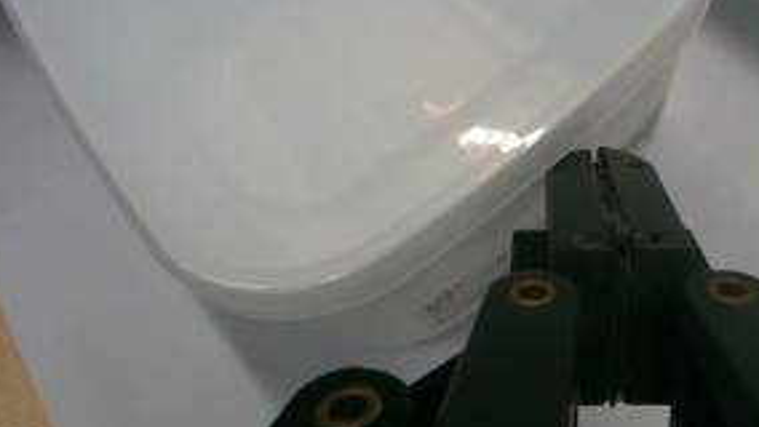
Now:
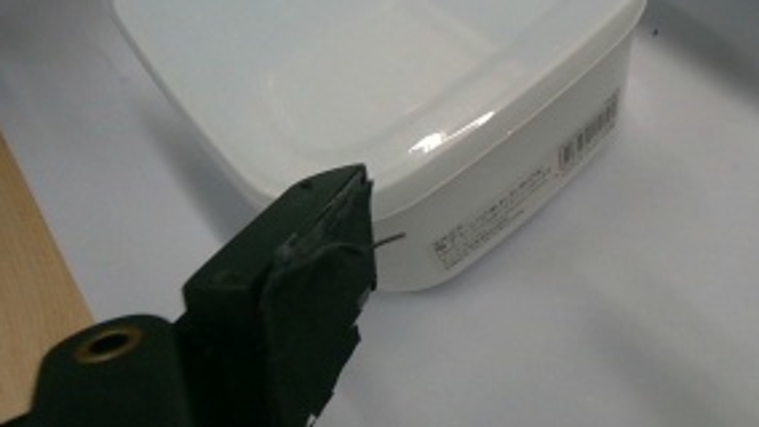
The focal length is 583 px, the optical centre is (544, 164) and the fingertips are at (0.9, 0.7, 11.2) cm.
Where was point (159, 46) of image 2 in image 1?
[57, 48]
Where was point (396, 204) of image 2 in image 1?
[394, 277]
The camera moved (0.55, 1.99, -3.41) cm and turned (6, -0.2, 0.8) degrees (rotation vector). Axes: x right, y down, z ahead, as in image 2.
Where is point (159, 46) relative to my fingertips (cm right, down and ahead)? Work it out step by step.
Match in image 1: (57, 48)
Lens distortion: small
With the camera's turn undone = (57, 48) rotated by (-6, 0.2, -0.8) degrees = (66, 117)
Shift in x = 66 - 159 = -93 px
Pixels from centre = 66 - 544 = -478 px
Depth = (focal length * move right - pixels from centre * move ahead) / shift = (583 * 0.55 - (-478) * (-3.41)) / (-93) = (320.65 - 1629.98) / (-93) = -1309.33 / (-93) = 14.1 cm
Right of the camera = (x - centre x) * depth / focal length = (159 - 544) * 14.1 / 583 = -9.3 cm
Down from the camera = (y - centre y) * depth / focal length = (46 - 164) * 14.1 / 583 = -2.9 cm
Offset = (right, down, depth) - fingertips = (-9.3, -2.9, 14.1) - (0.9, 0.7, 11.2) = (-10.2, -3.6, 2.9) cm
Between the fingers? no
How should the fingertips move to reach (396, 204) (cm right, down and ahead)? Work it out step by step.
Match in image 1: (394, 277)
Lens distortion: small
With the camera's turn undone = (394, 277) rotated by (-6, 0.2, -0.8) degrees = (394, 344)
Shift in y = 344 - 204 = 140 px
Pixels from centre = 344 - 164 = 180 px
Depth = (focal length * move down - pixels from centre * move ahead) / shift = (583 * 1.99 - 180 * (-3.41)) / 140 = (1160.17 - (-613.8)) / 140 = 1773.97 / 140 = 12.7 cm
Right of the camera = (x - centre x) * depth / focal length = (396 - 544) * 12.7 / 583 = -3.2 cm
Down from the camera = (y - centre y) * depth / focal length = (204 - 164) * 12.7 / 583 = 0.9 cm
Offset = (right, down, depth) - fingertips = (-3.2, 0.9, 12.7) - (0.9, 0.7, 11.2) = (-4.1, 0.2, 1.5) cm
Between the fingers? maybe
